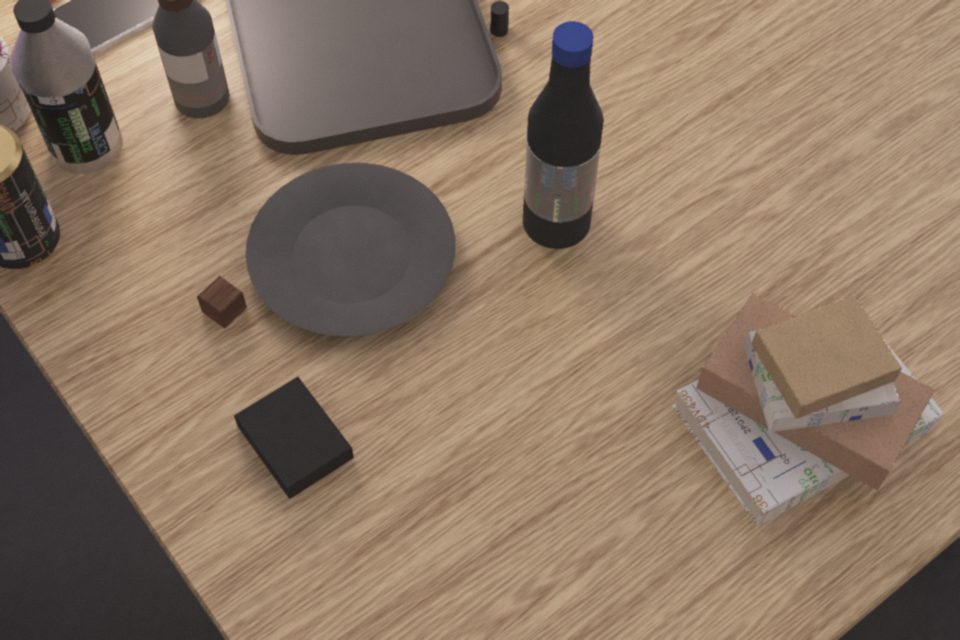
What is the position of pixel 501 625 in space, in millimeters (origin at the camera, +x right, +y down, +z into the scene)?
(16, 224, 978)

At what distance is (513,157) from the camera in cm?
120.2

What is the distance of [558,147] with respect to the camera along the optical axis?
103.3cm

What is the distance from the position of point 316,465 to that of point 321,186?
0.273 meters

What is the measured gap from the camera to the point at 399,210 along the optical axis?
1.162m

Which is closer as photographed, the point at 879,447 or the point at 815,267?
the point at 879,447

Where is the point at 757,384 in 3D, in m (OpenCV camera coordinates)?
(0.210, 0.049, 1.005)

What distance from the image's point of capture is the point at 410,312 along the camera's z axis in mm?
1099

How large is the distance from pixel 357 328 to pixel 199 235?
0.580ft

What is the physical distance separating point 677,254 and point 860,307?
0.196m

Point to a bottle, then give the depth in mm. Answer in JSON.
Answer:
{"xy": [64, 90], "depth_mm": 1100}

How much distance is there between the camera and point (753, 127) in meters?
1.221

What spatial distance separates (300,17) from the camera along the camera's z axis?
1286 mm

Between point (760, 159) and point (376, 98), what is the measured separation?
1.167ft

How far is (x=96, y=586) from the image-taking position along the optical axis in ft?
6.330

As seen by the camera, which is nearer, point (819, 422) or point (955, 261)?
point (819, 422)

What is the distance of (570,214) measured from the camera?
3.638 feet

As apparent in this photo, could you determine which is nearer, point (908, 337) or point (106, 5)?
point (908, 337)
